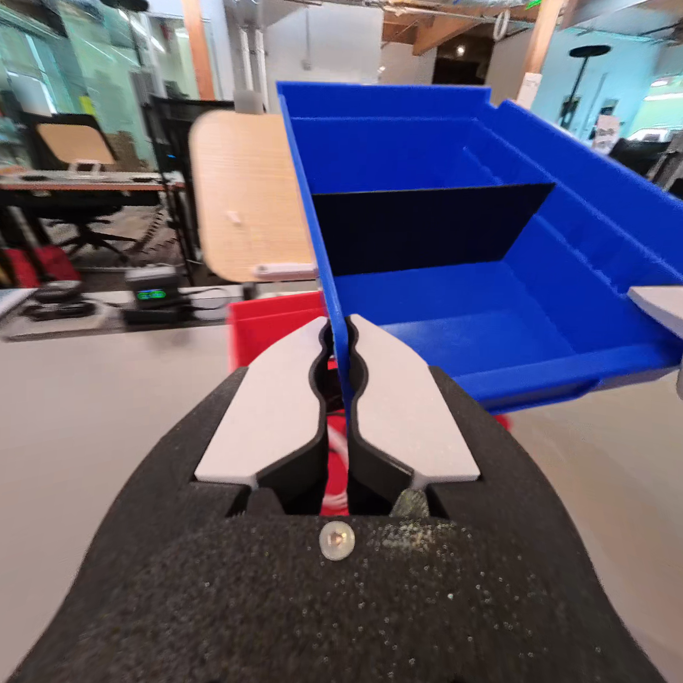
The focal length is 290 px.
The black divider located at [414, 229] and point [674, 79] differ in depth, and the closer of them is the black divider located at [414, 229].
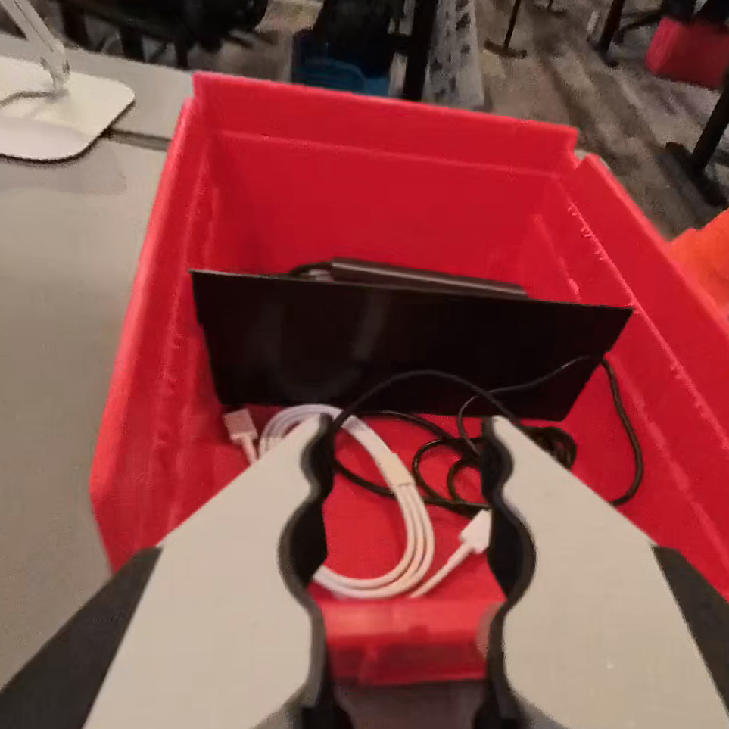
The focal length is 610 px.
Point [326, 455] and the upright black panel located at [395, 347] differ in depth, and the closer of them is point [326, 455].
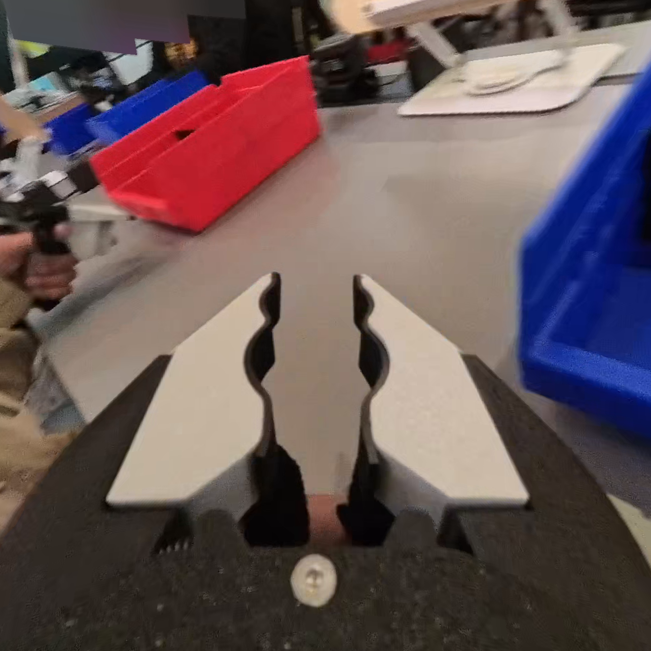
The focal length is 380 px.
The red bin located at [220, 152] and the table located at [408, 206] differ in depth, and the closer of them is the table.
